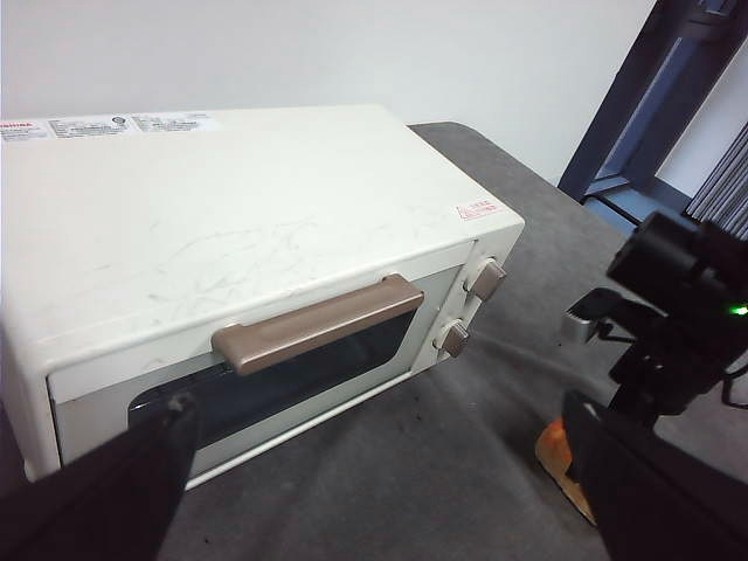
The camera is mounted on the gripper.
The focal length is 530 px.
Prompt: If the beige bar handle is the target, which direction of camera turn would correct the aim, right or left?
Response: Left

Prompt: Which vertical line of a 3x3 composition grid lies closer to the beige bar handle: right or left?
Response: Left

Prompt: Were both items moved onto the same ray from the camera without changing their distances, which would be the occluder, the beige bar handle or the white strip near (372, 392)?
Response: The beige bar handle

